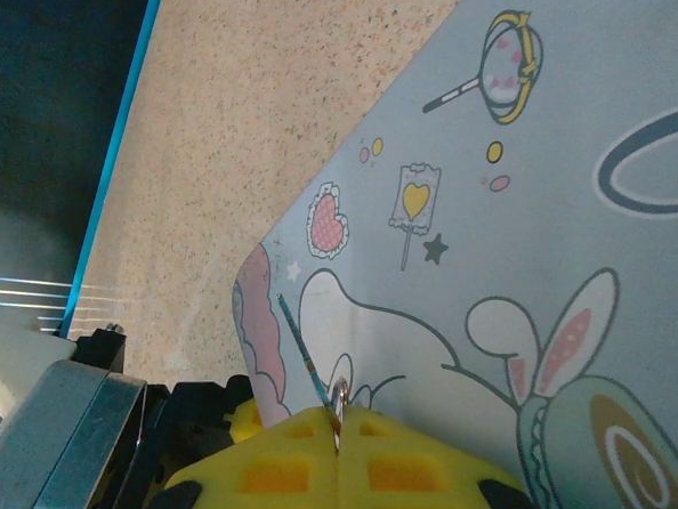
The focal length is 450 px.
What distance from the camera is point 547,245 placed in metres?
0.078

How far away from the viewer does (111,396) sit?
4.46 inches

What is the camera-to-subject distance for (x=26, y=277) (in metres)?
0.582

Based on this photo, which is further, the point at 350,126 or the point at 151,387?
the point at 350,126

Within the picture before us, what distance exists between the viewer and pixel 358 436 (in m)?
0.076

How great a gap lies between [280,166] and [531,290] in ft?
0.686

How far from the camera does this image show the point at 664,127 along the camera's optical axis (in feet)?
0.217

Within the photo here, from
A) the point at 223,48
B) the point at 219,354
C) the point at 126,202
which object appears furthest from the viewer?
the point at 126,202

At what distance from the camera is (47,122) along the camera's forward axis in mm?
528

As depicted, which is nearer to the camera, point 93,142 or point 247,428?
point 247,428

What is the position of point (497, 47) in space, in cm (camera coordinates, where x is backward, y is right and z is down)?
(-9.2, 3.2, -4.2)

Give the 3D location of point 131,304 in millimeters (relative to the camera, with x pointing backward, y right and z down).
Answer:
(-413, -194, 47)

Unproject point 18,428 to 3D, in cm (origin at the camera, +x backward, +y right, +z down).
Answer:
(-10.0, -7.4, 4.0)

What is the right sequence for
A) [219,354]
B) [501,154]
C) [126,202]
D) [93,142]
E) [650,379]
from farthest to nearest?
[93,142] > [126,202] > [219,354] > [501,154] > [650,379]

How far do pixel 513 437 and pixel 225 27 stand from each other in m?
0.362

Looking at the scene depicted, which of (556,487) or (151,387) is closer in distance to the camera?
(556,487)

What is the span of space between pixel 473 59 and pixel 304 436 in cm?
8.4

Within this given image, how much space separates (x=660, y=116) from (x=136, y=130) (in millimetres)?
497

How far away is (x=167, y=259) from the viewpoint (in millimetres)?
368

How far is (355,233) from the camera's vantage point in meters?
0.120

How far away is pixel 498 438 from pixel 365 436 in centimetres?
2.4

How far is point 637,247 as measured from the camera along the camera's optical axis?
0.219 ft

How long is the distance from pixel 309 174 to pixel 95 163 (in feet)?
1.498
